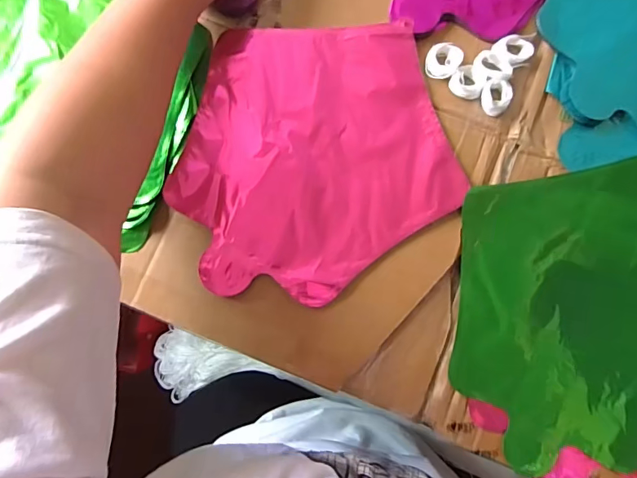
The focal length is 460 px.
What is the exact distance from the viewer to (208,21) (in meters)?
0.399

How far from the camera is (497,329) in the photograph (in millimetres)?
369

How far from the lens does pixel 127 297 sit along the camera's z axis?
364 millimetres

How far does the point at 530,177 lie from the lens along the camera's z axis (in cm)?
38.6

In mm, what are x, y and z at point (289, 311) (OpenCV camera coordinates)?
(-23, 58, 368)

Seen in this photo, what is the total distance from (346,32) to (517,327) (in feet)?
0.943

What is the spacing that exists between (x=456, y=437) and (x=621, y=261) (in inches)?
7.77

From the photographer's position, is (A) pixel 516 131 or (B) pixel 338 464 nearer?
(B) pixel 338 464

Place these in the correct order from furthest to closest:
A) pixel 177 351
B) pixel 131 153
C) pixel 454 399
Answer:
pixel 177 351 > pixel 454 399 > pixel 131 153

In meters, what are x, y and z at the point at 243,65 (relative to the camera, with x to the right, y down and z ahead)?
(-0.064, -0.148, 0.390)

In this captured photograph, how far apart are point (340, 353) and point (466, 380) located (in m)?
0.103

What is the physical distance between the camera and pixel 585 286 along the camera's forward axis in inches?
14.81

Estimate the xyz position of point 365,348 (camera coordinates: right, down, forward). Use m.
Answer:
(0.038, 0.088, 0.366)

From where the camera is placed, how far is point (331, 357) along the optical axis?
365 mm

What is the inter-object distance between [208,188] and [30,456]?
0.242 meters

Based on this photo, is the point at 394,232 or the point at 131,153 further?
the point at 394,232

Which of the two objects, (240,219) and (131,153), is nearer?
(131,153)

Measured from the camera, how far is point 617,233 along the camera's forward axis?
37.8cm

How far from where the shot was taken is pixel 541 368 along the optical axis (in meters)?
0.370

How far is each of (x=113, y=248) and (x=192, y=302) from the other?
9.2cm

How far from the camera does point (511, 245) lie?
0.380 metres

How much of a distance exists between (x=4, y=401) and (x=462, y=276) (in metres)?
0.310

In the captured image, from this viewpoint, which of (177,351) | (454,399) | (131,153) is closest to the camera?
(131,153)
